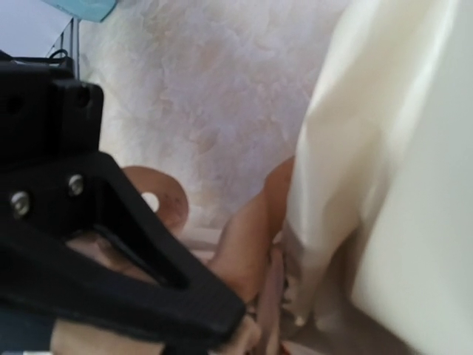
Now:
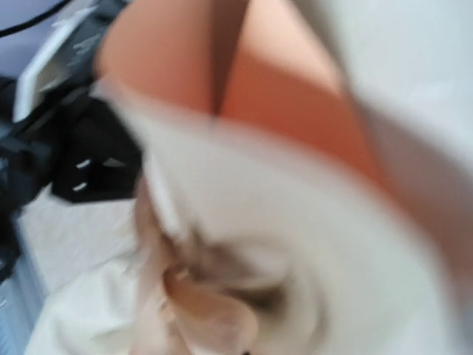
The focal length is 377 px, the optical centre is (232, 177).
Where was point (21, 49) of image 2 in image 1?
out of view
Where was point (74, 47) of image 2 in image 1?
out of view
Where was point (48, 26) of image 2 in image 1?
out of view
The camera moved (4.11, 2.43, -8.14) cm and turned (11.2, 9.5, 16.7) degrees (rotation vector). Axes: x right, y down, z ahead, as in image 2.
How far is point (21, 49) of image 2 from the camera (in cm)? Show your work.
In image 1: out of view, so can't triangulate
Estimated depth ≈ 55.7 cm
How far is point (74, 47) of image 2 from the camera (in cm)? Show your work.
In image 1: out of view, so can't triangulate
Estimated depth ≈ 19.0 cm
